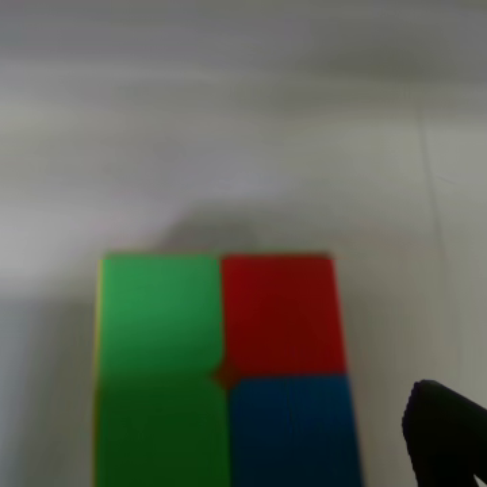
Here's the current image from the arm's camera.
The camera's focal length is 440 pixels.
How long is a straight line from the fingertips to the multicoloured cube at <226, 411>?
15 mm.
